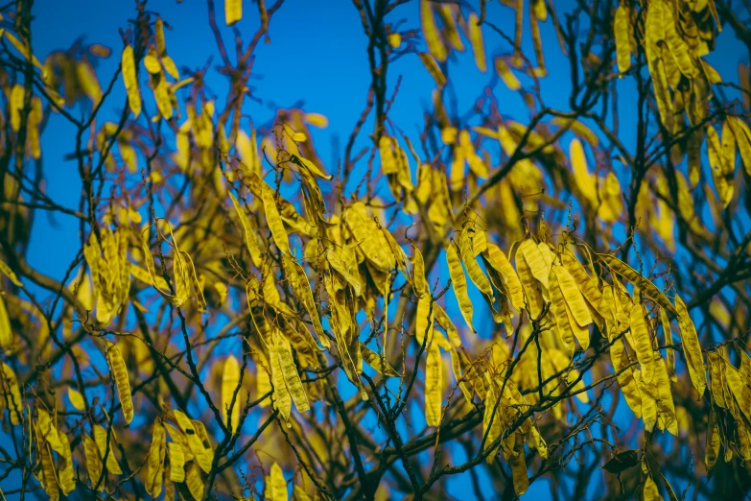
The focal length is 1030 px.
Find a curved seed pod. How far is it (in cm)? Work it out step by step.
Location: (692, 347)
Edge pixels: (676, 294), (703, 394)
Apparent size = √((703 - 676)² + (394 - 294)²) = 104 px
True size ≈ 14.0 cm
Distance from the camera = focal length × true size / apparent size = 1030 × 14.0 / 104 = 138.7 cm
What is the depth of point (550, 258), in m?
1.414
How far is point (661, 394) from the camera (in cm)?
139.1
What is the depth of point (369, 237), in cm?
160.1
